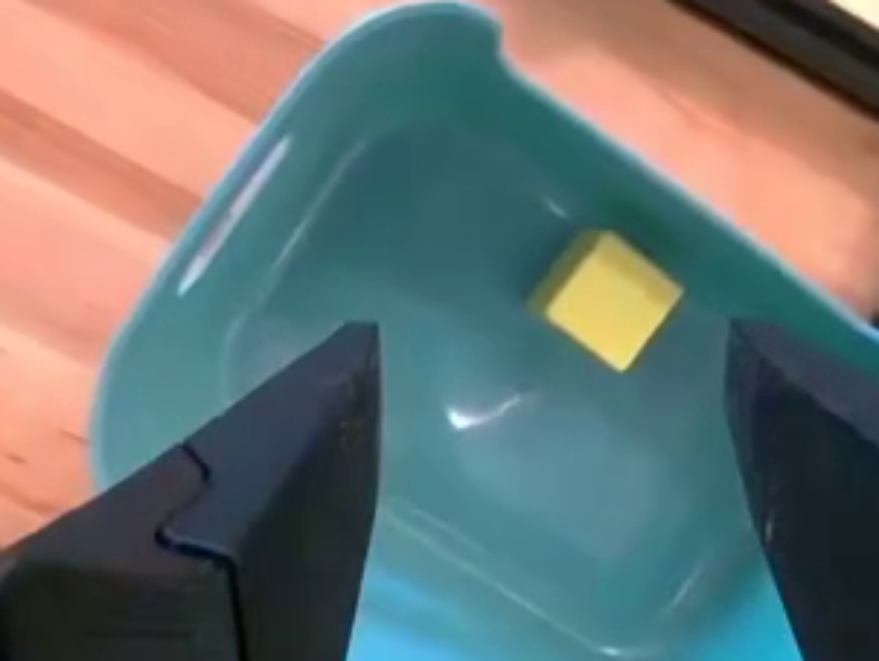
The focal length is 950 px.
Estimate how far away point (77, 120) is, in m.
0.285
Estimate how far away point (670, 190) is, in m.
0.255
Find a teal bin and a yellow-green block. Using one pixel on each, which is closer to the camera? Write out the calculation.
Teal bin: at (569, 598), depth ~ 30.4 cm
Yellow-green block: at (609, 295), depth ~ 27.0 cm
Compare the depths: 27.0 < 30.4
Closer: yellow-green block
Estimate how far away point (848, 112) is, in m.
0.316
